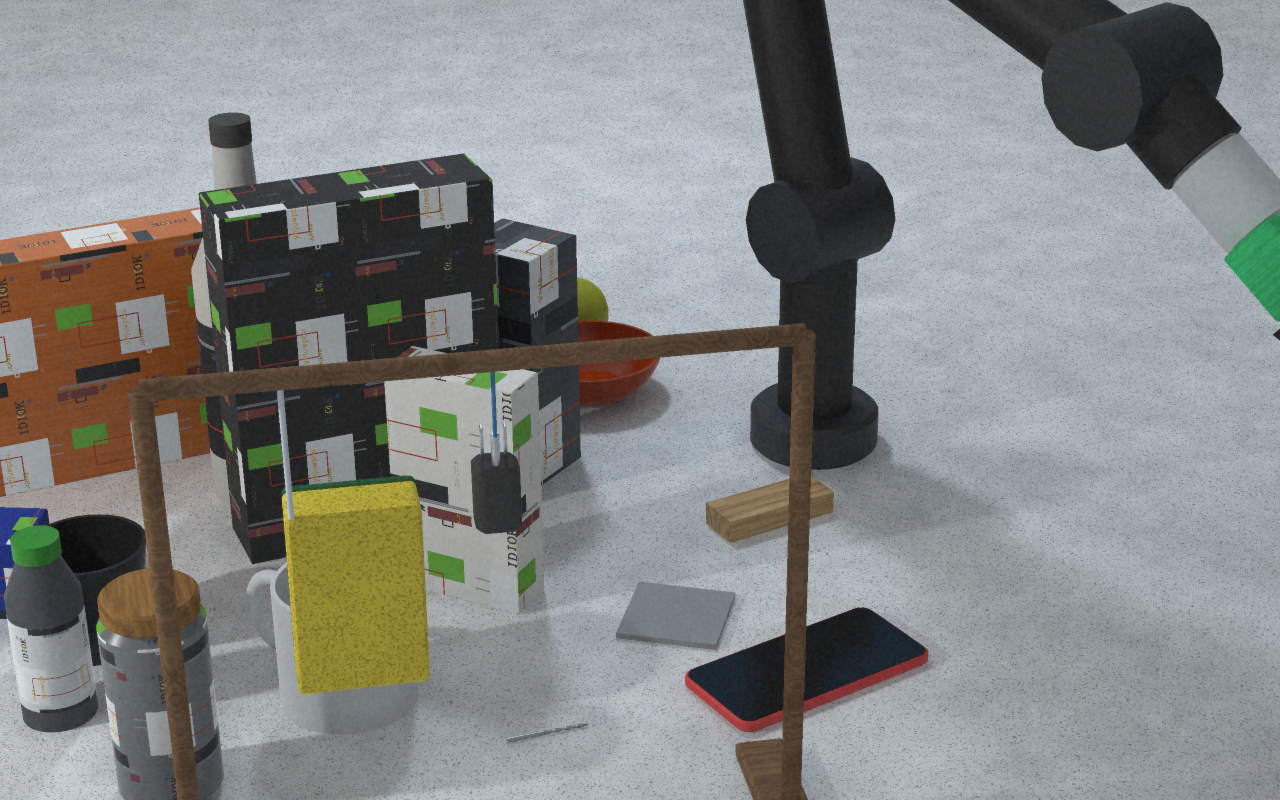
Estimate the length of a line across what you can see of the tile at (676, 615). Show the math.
Actual size ~ 7.1 cm
Edges: (626, 609), (726, 621)
Size in the image = sqrt((726 - 626)**2 + (621 - 609)**2) = 101 px
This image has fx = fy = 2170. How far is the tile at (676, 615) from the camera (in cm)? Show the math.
Depth = focal length * actual size / size in the image = 2170 * 7.1 / 101 = 152.5 cm
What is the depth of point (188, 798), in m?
1.206
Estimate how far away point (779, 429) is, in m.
1.711
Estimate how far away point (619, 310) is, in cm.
200.2
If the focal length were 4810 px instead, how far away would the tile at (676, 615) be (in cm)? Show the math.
Depth = focal length * actual size / size in the image = 4810 * 7.1 / 101 = 338.1 cm
